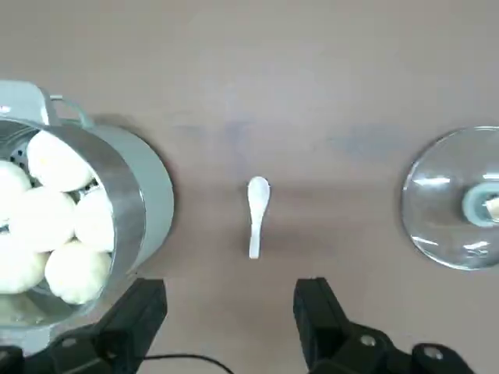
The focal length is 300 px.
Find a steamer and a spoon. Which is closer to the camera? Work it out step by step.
Steamer: at (147, 210), depth ≈ 39.3 cm
Spoon: at (256, 215), depth ≈ 51.0 cm
Depths: 39.3 < 51.0
Closer: steamer
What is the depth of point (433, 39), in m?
0.463
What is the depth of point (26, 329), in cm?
34.9
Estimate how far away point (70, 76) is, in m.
0.502
